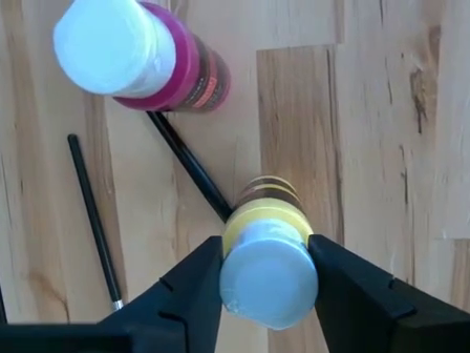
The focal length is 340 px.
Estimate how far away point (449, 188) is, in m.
0.173
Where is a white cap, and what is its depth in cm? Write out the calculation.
Location: (269, 273)
Edge pixels: (254, 321), (290, 225)
Span in pixels = √((290 − 254)² + (321 − 225)²) = 103 px
Actual span ≈ 2.9 cm
Distance = focal length × actual span ÷ span in pixels = 340 × 2.9 ÷ 103 = 9.6 cm
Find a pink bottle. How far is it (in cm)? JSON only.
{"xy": [131, 56], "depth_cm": 8.7}
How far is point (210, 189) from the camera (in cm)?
19.0
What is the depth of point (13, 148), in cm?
21.0
